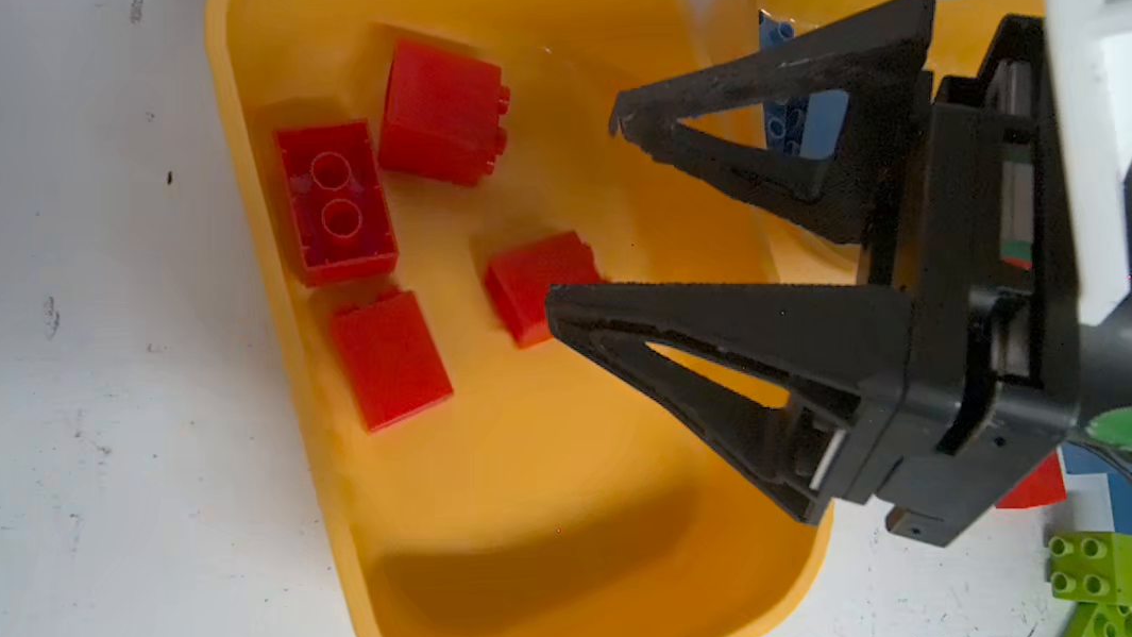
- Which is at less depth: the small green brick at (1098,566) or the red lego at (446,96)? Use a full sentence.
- Of the small green brick at (1098,566) and the red lego at (446,96), the one in front from the camera's view is the red lego.
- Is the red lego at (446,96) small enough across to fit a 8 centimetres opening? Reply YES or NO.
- YES
